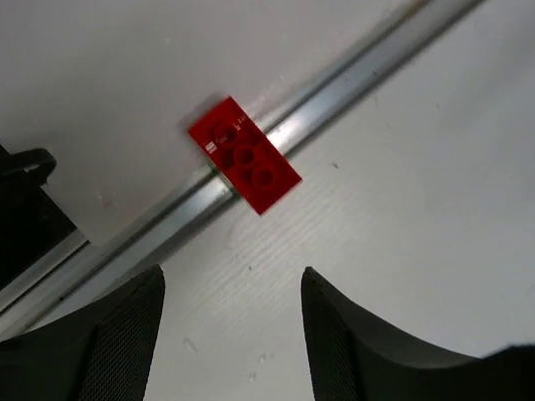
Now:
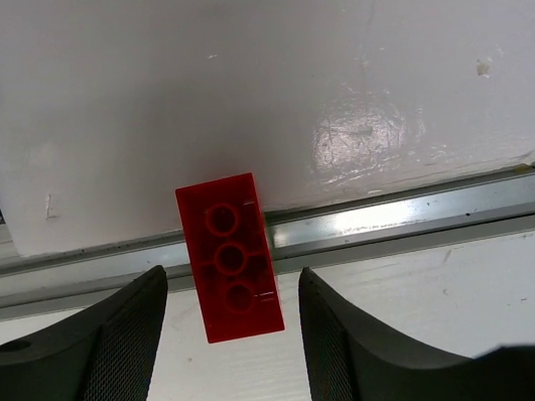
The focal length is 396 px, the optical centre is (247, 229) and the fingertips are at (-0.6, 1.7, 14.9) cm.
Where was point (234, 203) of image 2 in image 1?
[231, 119]
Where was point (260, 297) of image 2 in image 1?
[276, 170]
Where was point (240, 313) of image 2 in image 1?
[269, 186]
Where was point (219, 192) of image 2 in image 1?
[218, 116]
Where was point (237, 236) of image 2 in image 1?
[242, 140]
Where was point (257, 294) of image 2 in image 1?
[273, 169]
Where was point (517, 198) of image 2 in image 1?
[397, 47]
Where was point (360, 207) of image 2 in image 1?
[306, 102]
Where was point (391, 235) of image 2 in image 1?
[336, 111]
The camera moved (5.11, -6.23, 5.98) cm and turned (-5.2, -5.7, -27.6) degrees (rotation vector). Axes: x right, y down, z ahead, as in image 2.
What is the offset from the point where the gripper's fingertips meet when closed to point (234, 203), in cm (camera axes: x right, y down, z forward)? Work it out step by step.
Match in image 1: (231, 119)
Lens distortion: small
With the camera's turn undone = (231, 119) rotated by (5.2, 5.7, 27.6) degrees = (333, 94)
Shift in y = 94 - 203 = -109 px
Pixels from centre = 94 - 229 = -135 px
Depth = (focal length * move down - pixels from centre * move ahead) / shift = (396 * (-6.23) - (-135) * 5.98) / (-109) = (-2467.08 - (-807.3)) / (-109) = -1659.78 / (-109) = 15.2 cm
Right of the camera = (x - centre x) * depth / focal length = (234 - 247) * 15.2 / 396 = -0.5 cm
Down from the camera = (y - centre y) * depth / focal length = (203 - 229) * 15.2 / 396 = -1.0 cm
Offset = (right, down, depth) - fingertips = (-0.5, -1.0, 15.2) - (-0.6, 1.7, 14.9) = (0.1, -2.7, 0.3) cm
Would the fingertips close on that exact spot? no
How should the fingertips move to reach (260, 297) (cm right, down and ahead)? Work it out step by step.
Match in image 1: (276, 170)
Lens distortion: small
With the camera's turn undone = (276, 170) rotated by (5.2, 5.7, 27.6) degrees = (349, 163)
Shift in y = 163 - 297 = -134 px
Pixels from centre = 163 - 229 = -66 px
Depth = (focal length * move down - pixels from centre * move ahead) / shift = (396 * (-6.23) - (-66) * 5.98) / (-134) = (-2467.08 - (-394.68)) / (-134) = -2072.4 / (-134) = 15.5 cm
Right of the camera = (x - centre x) * depth / focal length = (260 - 247) * 15.5 / 396 = 0.5 cm
Down from the camera = (y - centre y) * depth / focal length = (297 - 229) * 15.5 / 396 = 2.7 cm
Offset = (right, down, depth) - fingertips = (0.5, 2.7, 15.5) - (-0.6, 1.7, 14.9) = (1.1, 1.0, 0.6) cm
Would the fingertips close on that exact spot? maybe
